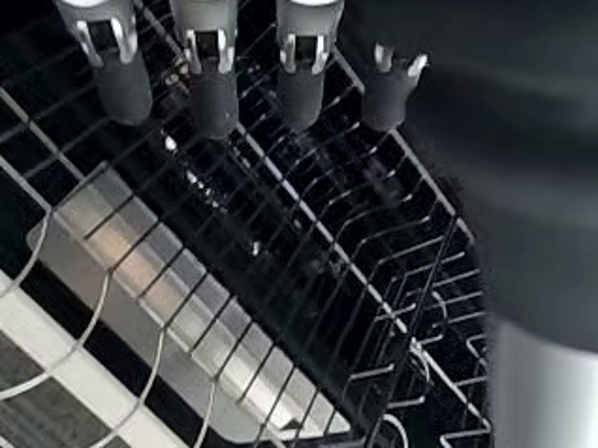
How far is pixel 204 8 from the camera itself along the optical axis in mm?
138

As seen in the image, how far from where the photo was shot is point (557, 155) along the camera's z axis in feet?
0.168

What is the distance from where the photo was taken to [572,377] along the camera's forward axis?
0.063 m

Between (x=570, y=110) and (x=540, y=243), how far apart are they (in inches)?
0.54

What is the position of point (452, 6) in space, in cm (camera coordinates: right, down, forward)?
(1.3, -1.9, 5.2)

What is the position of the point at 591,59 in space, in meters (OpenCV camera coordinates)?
(0.022, -0.013, 0.045)

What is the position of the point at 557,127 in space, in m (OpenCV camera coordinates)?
(0.022, -0.008, 0.050)

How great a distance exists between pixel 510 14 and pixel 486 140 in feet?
0.040

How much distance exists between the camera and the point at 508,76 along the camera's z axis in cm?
5.2

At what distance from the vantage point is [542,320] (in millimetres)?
62

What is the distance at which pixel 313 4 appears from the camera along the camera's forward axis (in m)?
0.130

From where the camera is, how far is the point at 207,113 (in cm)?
18.0

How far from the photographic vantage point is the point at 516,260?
0.061m

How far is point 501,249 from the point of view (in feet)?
0.205
